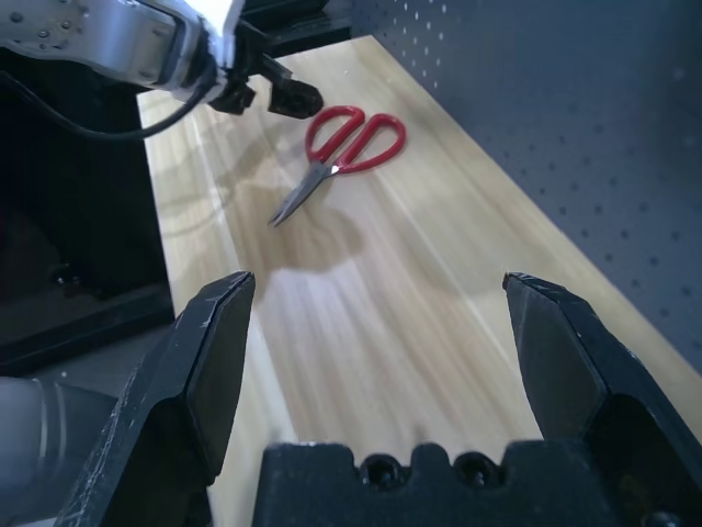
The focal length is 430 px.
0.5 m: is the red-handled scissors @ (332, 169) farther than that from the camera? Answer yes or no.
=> No
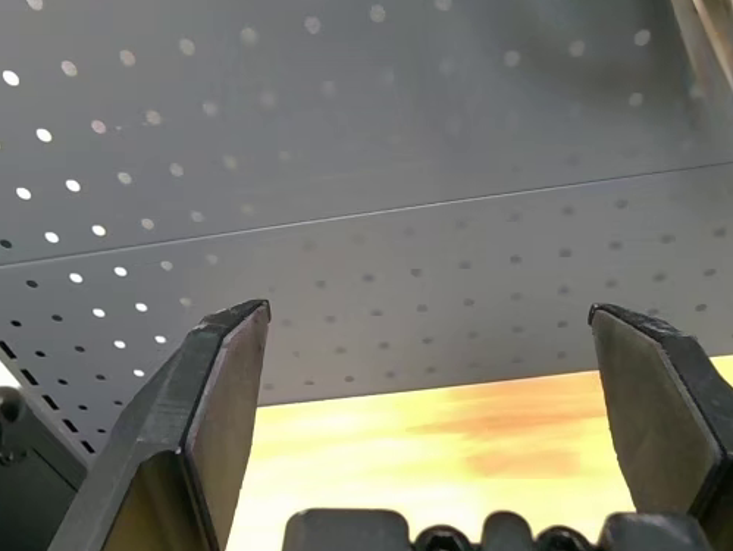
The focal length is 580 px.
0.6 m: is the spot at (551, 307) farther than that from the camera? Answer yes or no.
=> No
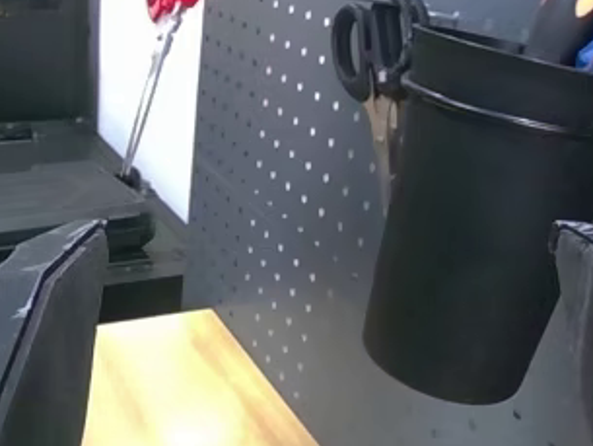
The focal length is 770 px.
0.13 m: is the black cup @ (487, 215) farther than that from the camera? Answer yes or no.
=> Yes
